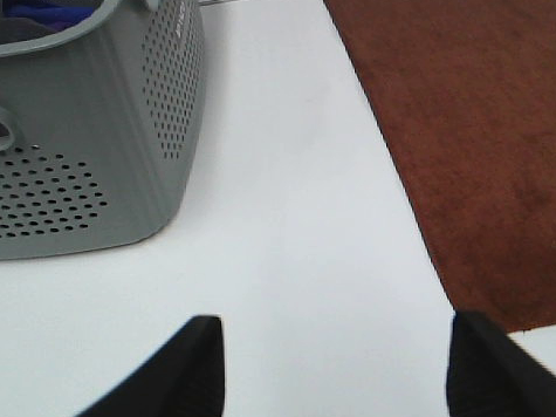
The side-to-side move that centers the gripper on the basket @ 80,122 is 15 cm left.
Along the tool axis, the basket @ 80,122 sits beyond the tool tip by 24 cm.
